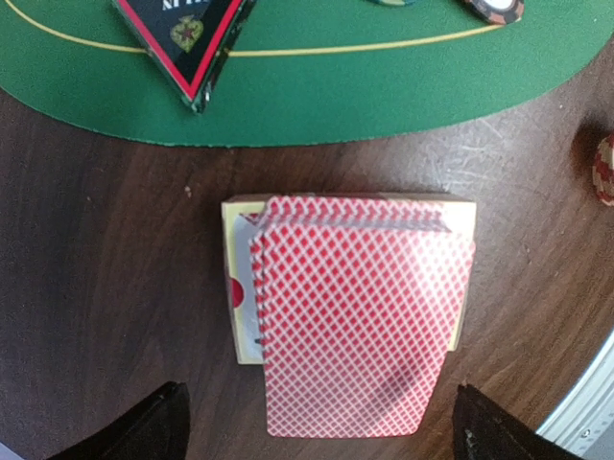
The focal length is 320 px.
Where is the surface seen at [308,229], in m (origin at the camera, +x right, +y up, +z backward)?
(-0.002, 0.003, -0.090)

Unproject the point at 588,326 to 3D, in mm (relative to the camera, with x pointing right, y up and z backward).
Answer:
(180, -57, -155)

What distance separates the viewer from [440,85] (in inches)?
4.39

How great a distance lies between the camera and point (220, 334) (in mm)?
139

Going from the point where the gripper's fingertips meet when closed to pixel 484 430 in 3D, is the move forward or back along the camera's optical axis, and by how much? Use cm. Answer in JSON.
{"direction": "back", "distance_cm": 2.3}

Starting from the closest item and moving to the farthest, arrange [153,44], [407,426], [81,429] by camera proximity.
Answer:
[153,44] → [407,426] → [81,429]

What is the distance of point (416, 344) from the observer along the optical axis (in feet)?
0.341

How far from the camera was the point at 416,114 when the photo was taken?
115 millimetres

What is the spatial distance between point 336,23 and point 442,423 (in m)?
0.216

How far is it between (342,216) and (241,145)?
48 millimetres

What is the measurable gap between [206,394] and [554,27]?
256 mm

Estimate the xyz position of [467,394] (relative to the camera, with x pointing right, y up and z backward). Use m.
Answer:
(0.047, -0.047, -0.083)

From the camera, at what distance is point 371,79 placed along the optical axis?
0.362ft

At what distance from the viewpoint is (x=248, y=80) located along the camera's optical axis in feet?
0.354

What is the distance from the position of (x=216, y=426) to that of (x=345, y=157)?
158 millimetres

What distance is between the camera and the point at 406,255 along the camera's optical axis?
0.094 metres

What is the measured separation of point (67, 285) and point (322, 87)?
0.495 feet

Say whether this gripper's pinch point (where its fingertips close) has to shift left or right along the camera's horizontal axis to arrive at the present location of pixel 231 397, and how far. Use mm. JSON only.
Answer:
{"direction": "left", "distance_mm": 44}

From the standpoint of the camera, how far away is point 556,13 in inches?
3.96

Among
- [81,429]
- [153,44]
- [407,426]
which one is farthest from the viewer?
[81,429]

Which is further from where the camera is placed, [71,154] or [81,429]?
[81,429]

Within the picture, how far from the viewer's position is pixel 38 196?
0.116 meters

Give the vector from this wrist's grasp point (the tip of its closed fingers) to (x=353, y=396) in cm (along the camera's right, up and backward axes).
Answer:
(1.3, -0.5, -1.6)

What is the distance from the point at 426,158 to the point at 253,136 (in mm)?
68

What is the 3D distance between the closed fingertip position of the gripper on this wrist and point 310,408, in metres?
0.020

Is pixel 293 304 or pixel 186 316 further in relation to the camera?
pixel 186 316
